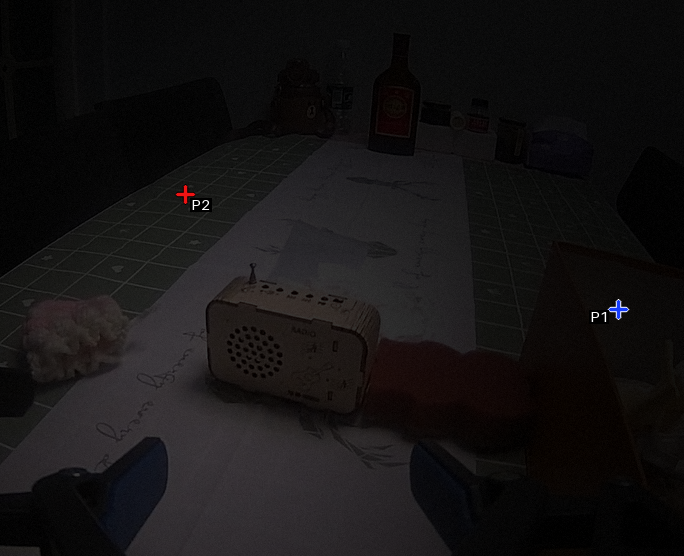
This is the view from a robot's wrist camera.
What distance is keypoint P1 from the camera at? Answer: ~40.3 cm
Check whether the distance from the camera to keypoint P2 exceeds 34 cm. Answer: yes
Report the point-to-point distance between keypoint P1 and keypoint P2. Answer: ~60.0 cm
